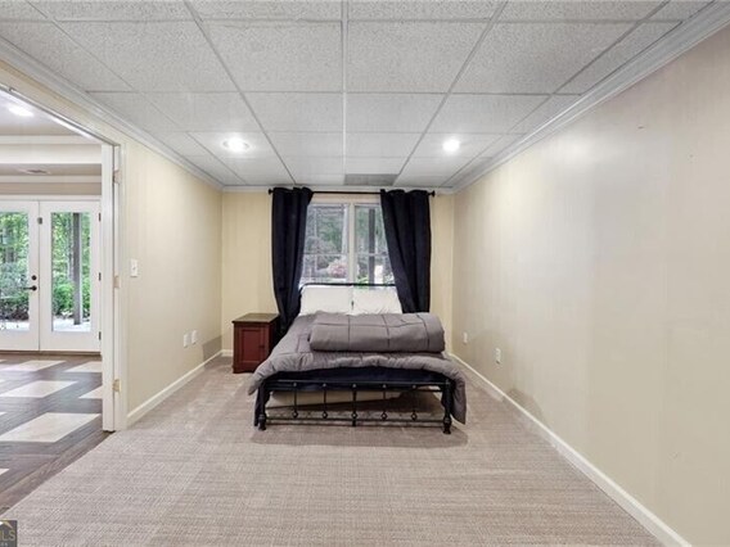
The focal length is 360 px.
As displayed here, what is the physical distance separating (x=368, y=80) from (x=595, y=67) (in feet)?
3.80

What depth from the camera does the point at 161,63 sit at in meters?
1.77

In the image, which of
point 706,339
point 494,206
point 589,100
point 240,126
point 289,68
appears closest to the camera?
point 706,339

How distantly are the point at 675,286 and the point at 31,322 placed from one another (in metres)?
6.35

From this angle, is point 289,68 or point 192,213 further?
point 192,213

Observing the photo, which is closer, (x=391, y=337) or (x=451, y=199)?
(x=391, y=337)

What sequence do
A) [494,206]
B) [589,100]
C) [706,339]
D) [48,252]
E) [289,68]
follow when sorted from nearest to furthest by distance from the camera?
1. [706,339]
2. [289,68]
3. [589,100]
4. [494,206]
5. [48,252]

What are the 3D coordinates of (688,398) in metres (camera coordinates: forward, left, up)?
(1.57, -1.35, -0.52)

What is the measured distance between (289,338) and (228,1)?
240 centimetres

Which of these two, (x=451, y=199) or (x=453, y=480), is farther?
(x=451, y=199)

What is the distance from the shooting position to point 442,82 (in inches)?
78.5

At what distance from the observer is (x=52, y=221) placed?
4.43m

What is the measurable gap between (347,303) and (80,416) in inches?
106

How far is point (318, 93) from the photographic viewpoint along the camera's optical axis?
2.09 meters

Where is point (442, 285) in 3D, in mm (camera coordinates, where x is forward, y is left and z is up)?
(4758, -1005, -161)

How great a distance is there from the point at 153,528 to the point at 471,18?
8.69 ft

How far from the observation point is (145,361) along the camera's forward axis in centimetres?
284

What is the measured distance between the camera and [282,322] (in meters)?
4.45

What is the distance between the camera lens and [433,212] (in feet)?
15.6

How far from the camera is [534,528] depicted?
5.71ft

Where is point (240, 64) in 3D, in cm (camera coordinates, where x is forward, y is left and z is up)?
(178, 63, 105)

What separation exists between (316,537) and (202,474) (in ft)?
2.77

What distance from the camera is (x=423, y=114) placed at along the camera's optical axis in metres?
2.42
